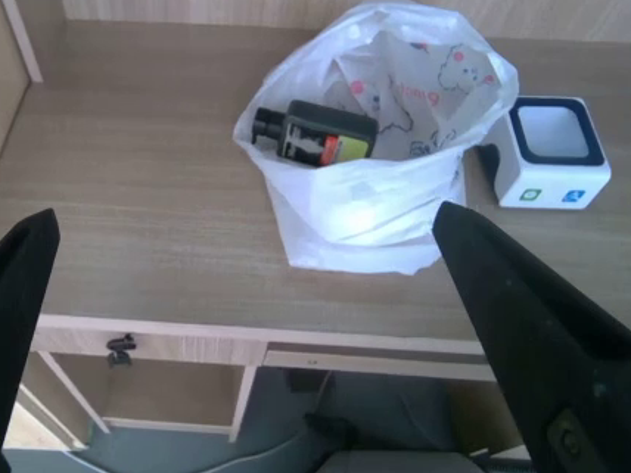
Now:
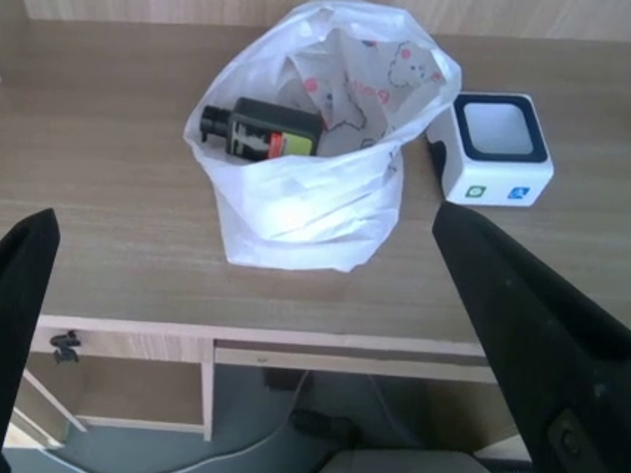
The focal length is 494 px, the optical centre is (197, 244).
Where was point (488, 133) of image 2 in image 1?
[542, 136]
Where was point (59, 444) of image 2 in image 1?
[83, 446]
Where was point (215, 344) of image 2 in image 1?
[270, 346]
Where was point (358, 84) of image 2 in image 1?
[405, 87]
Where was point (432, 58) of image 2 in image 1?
[488, 61]
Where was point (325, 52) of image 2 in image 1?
[369, 54]
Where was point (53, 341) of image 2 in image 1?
[110, 344]
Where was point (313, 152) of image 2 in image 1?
[368, 155]
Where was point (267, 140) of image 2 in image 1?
[322, 143]
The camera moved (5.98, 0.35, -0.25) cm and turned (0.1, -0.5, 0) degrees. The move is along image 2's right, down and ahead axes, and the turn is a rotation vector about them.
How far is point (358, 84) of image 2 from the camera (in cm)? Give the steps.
In image 1: (405, 87)
Lens distortion: small
Corrected for the turn = (405, 87) rotated by (-0.1, 0.5, 0) degrees = (410, 87)
Shift in x = 410 - 358 = 52 px
Pixels from centre = 410 - 197 = 213 px
Depth = (focal length * move right - pixels from centre * move ahead) / shift = (494 * 5.98 - 213 * (-0.25)) / 52 = (2954.12 - (-53.25)) / 52 = 3007.37 / 52 = 57.8 cm
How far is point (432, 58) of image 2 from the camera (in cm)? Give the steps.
In image 1: (488, 61)
Lens distortion: small
Corrected for the turn = (488, 61) rotated by (-0.1, 0.5, 0) degrees = (494, 61)
Shift in x = 494 - 432 = 62 px
Pixels from centre = 494 - 197 = 297 px
Depth = (focal length * move right - pixels from centre * move ahead) / shift = (494 * 5.98 - 297 * (-0.25)) / 62 = (2954.12 - (-74.25)) / 62 = 3028.37 / 62 = 48.8 cm
